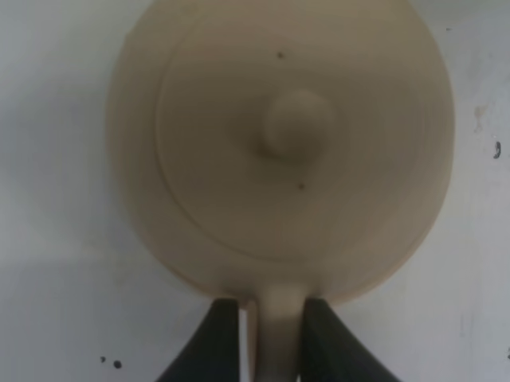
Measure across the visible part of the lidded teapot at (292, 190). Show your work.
True span ≈ 10.7 cm
Opposite edges: (120, 190), (445, 190)
Span in the image = 445 - 120 = 325 px
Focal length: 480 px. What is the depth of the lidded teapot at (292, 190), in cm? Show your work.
Distance = focal length · true span / span in the image = 480 · 10.7 / 325 = 15.8 cm
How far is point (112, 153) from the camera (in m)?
0.16
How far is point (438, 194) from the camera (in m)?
0.16
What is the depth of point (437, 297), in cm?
16.9
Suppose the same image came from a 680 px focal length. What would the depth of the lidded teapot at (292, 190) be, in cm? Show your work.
Distance = focal length · true span / span in the image = 680 · 10.7 / 325 = 22.4 cm
